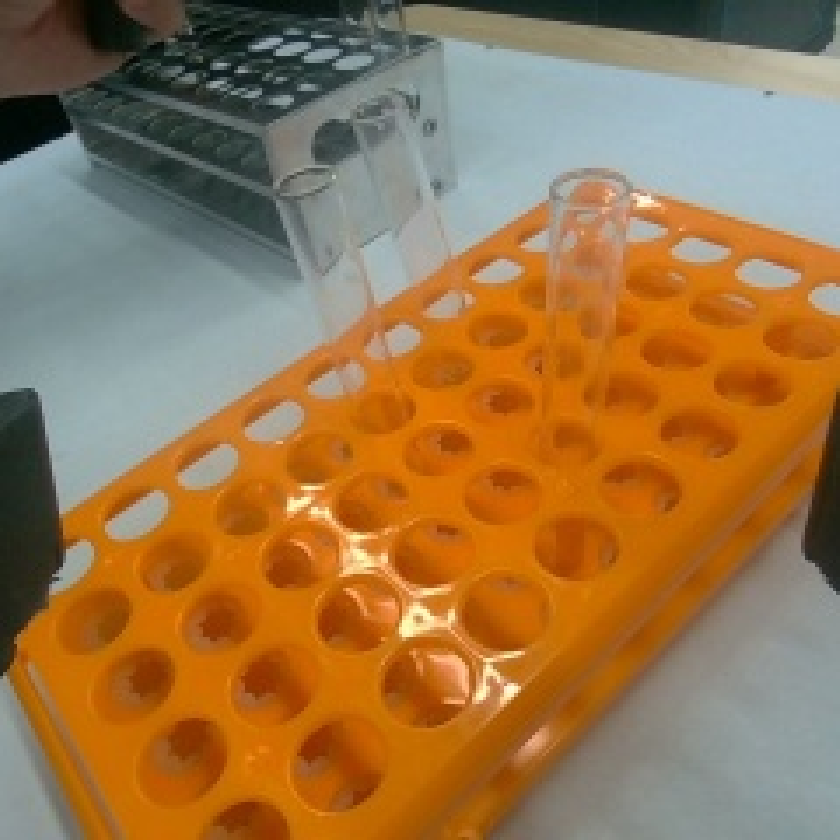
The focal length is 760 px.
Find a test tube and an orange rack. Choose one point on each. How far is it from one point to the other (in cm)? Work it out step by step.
Test tube: at (309, 194), depth: about 16.2 cm
Orange rack: at (369, 603), depth: about 16.9 cm
Difference in the image plane: about 9.0 cm
Depth difference = 16.9 - 16.2 = 0.7 cm
Total distance = sqrt(difference in the image plane^2 + depth difference^2) = sqrt(9.0^2 + 0.7^2) = 9.0 cm
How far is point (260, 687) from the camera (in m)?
0.16
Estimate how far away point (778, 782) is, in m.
0.17
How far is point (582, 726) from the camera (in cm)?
17.1
